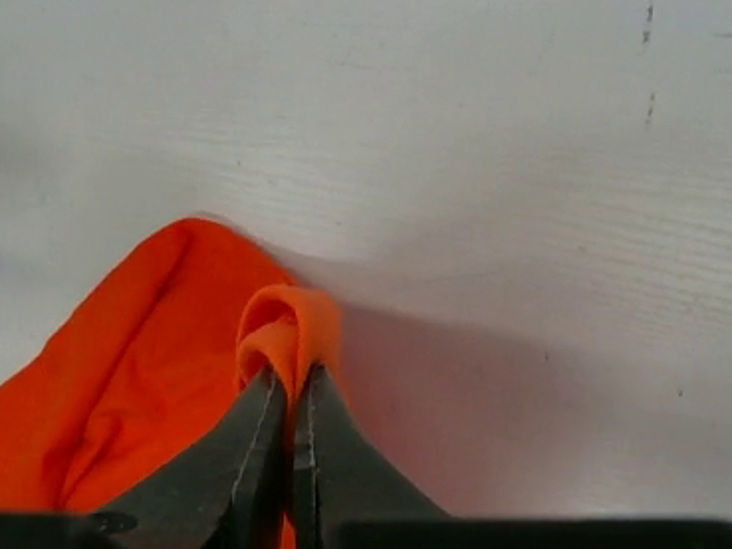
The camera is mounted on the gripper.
1. How much distance lies between point [237, 197] and point [401, 262], point to point? [inches] Roughly is fine. Leave out the unit.
4
2. Measure how far point [173, 280] and point [471, 256] are from each other. [inches] Roughly is fine. Leave out the unit.
6
3. Need depth of point [173, 280] from the camera. [inches] Roughly is fine. Leave out the unit.
16
4. Let me know the depth of point [471, 256]. [inches] Roughly is fine. Leave out the unit.
14
5. Who's closer to the camera, point [401, 262] or point [637, 474]?
point [637, 474]
6. Please report the distance between the lens and point [508, 276]. [inches] Roughly is fine. Leave out the unit.
13
7. Camera-to-point [237, 197] range? [inches] Roughly is fine. Leave out the unit.
16
8. How far apart are point [709, 272] and point [637, 474] in real space, point to point? [inches] Roughly is fine. Leave out the unit.
3
